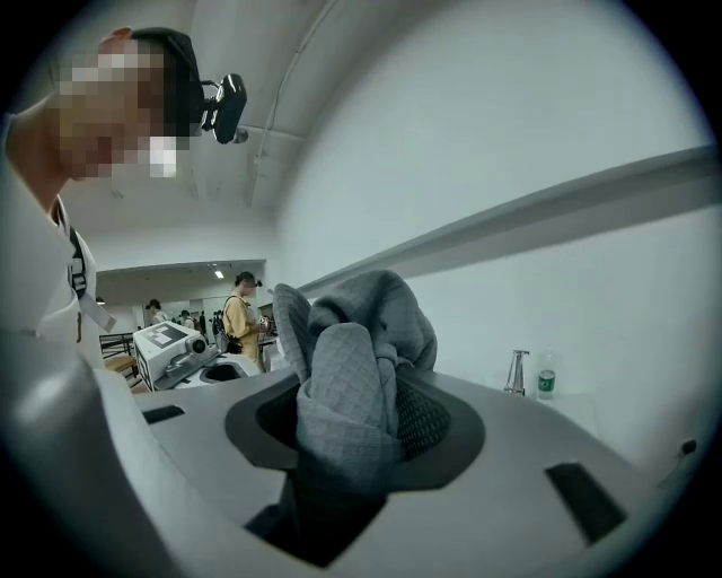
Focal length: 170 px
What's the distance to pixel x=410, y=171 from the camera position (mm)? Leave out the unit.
659
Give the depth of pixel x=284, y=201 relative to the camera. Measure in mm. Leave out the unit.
2202
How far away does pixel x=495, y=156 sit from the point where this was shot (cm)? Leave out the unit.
38.5
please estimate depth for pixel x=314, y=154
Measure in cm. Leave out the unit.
139.5
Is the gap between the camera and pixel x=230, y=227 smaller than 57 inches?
no
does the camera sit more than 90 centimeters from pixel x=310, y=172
yes
